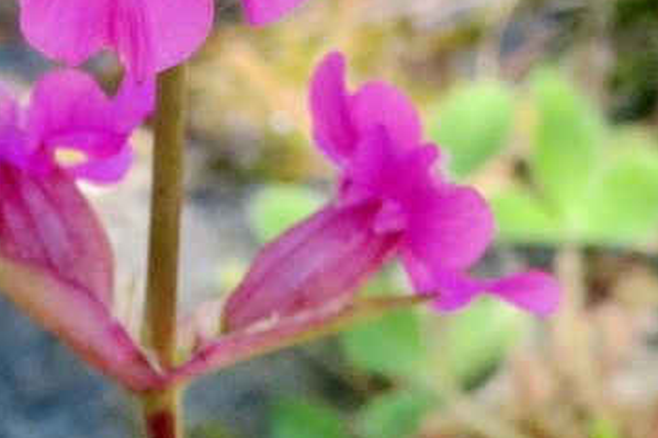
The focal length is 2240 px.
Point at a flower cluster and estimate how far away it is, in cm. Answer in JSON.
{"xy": [98, 149], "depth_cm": 11.6}
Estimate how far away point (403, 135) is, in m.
0.114
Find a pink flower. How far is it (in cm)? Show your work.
Pixel: (379, 216)
Edges: (261, 249), (555, 282)
Apparent size = sqrt((555 - 261)^2 + (282 - 249)^2) = 296 px
True size ≈ 1.5 cm
Depth = focal length * true size / apparent size = 2240 * 1.5 / 296 = 11.4 cm
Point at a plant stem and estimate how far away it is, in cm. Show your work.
Pixel: (166, 216)
Edges: (162, 363), (173, 69)
Apparent size = sqrt((173 - 162)^2 + (363 - 69)^2) = 294 px
True size ≈ 1.4 cm
Depth = focal length * true size / apparent size = 2240 * 1.4 / 294 = 10.7 cm
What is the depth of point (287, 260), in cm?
11.3
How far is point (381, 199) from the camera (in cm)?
11.5
